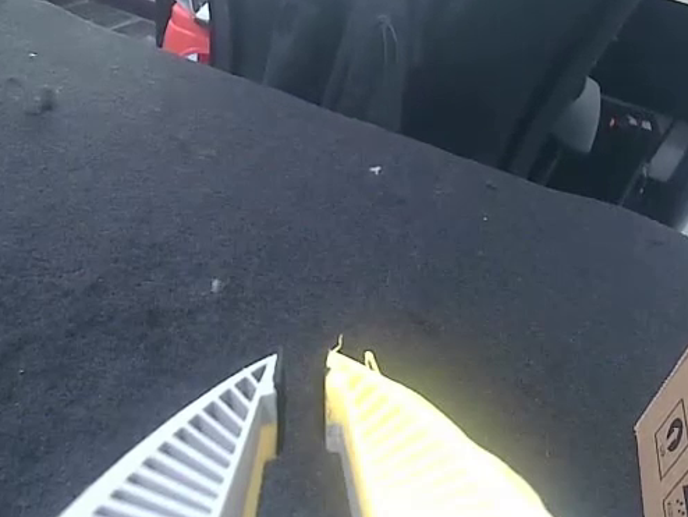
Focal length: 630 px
The camera sees pixel x=493, y=88 at a depth of 651 millimetres.
The camera sees pixel x=4, y=252 at a depth of 338 millimetres.
The camera sees pixel x=510, y=351 at a depth of 348 millimetres.
The camera sees pixel x=266, y=162 at a depth of 457 millimetres.
The camera sees pixel x=405, y=372 at a depth of 322 millimetres.
